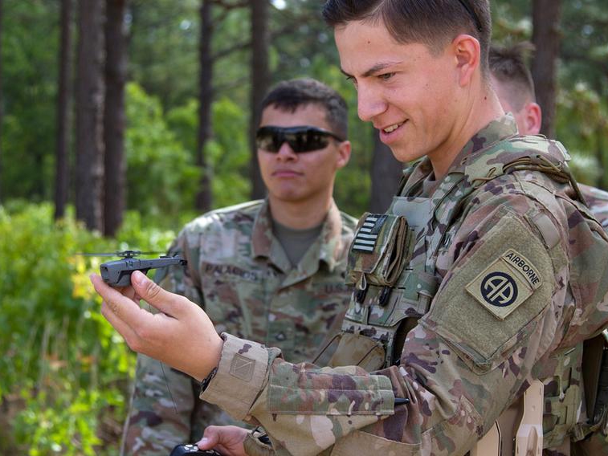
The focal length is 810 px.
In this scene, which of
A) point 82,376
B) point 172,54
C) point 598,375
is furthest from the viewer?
point 172,54

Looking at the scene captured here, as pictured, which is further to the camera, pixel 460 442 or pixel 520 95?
pixel 520 95

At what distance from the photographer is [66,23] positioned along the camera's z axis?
21.0 meters

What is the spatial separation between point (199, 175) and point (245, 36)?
1009 cm

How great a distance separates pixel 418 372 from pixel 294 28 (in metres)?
12.0

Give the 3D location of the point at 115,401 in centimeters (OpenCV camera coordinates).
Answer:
(-121, 111, 524)

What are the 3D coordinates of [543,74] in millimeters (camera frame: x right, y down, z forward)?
(1875, -1205, 6316)

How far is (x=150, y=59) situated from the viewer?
3550 cm

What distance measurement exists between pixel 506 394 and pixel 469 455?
0.21 meters

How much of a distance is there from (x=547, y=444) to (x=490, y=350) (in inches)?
21.6

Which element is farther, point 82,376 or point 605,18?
point 605,18

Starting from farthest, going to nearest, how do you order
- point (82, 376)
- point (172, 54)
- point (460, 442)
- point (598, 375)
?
point (172, 54) > point (82, 376) > point (598, 375) > point (460, 442)

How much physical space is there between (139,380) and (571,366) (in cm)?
190

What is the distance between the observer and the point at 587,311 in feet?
5.94

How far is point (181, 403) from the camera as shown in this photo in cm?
325

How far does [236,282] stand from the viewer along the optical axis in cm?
344

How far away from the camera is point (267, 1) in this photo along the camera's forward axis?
10.2 m

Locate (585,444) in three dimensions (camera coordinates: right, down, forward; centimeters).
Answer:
(73, 56, 210)

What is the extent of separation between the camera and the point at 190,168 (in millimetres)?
24331

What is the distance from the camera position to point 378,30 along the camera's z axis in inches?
73.2

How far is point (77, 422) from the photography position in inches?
202

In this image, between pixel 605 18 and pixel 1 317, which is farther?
pixel 605 18

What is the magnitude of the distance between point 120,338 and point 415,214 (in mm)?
3780
